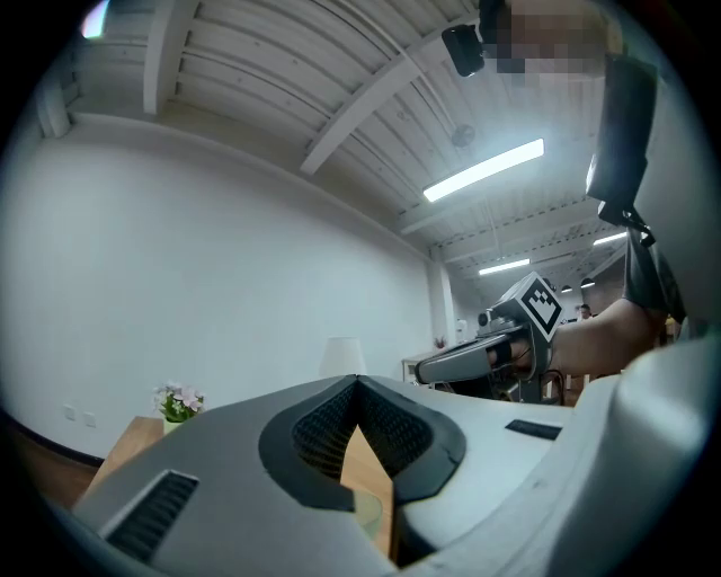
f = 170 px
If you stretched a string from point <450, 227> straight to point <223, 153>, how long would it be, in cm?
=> About 310.0cm
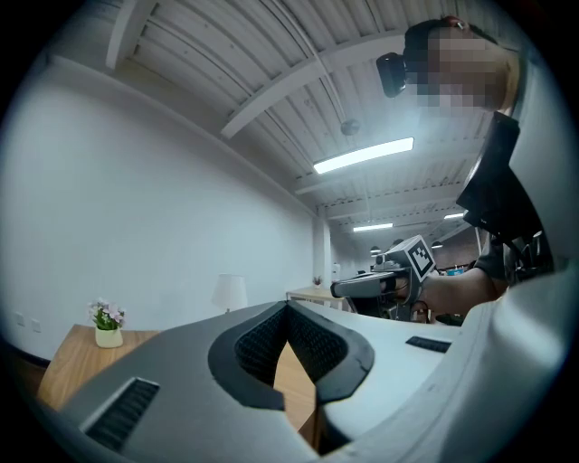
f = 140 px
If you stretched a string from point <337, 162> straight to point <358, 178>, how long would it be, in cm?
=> About 130.7cm
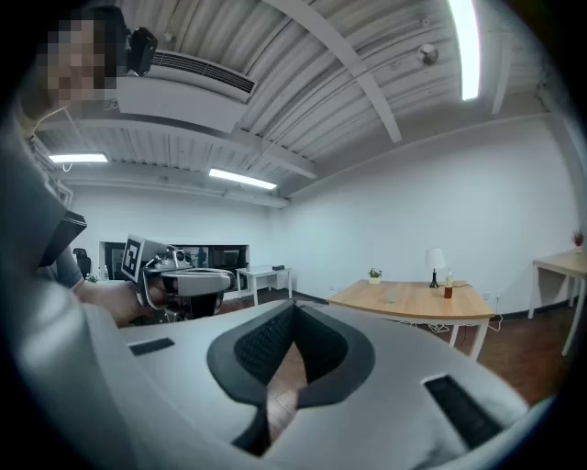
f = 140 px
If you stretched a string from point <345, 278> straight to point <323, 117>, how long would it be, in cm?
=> About 244.1cm
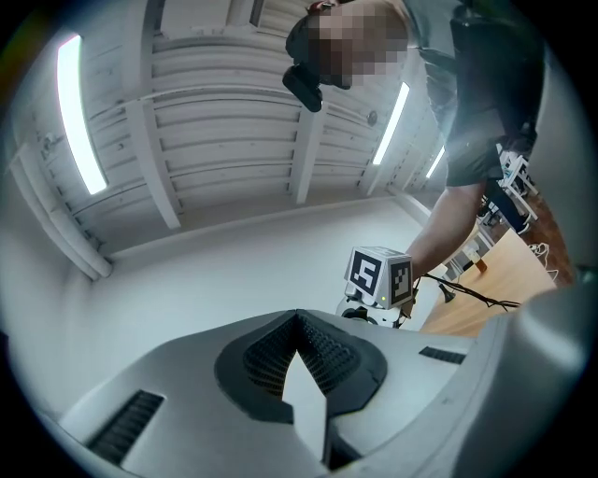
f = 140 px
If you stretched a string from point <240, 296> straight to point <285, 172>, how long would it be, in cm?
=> About 151.6cm
